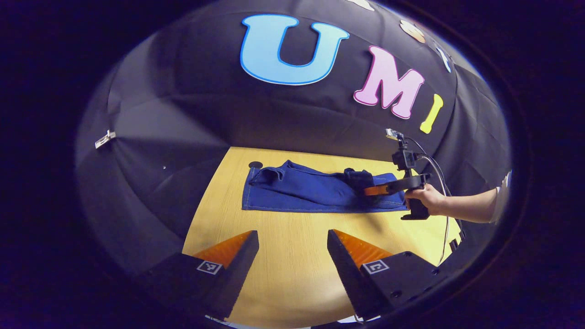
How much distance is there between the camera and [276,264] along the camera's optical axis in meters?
0.23

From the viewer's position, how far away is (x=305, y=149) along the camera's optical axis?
0.64 m

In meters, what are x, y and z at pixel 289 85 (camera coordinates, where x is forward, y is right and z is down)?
(0.388, -0.008, -0.289)

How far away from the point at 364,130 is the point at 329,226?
0.47m

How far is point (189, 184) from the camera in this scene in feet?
1.49

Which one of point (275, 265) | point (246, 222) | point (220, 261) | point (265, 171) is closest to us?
point (220, 261)

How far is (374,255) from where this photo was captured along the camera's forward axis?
79 mm

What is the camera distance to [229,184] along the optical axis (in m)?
0.42

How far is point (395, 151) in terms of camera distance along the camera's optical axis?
2.205 feet

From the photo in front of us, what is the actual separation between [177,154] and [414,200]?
814 millimetres

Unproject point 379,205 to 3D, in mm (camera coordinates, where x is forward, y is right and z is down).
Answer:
(415, 293, 147)

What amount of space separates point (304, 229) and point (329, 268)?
13.0cm

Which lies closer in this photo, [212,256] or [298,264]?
[212,256]

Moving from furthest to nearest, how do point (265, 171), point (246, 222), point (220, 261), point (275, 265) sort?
point (265, 171) → point (246, 222) → point (275, 265) → point (220, 261)

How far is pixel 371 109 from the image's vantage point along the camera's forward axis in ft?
1.55

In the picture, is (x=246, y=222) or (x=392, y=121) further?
(x=392, y=121)

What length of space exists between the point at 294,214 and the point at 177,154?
1.750 feet

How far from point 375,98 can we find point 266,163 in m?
0.52

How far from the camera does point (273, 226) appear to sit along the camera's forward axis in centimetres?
32.2

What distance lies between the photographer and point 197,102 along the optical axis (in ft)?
1.25

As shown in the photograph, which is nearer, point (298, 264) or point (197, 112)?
point (298, 264)

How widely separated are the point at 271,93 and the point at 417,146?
883 mm

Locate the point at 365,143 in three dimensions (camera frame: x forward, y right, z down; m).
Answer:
(0.615, 0.346, -0.126)
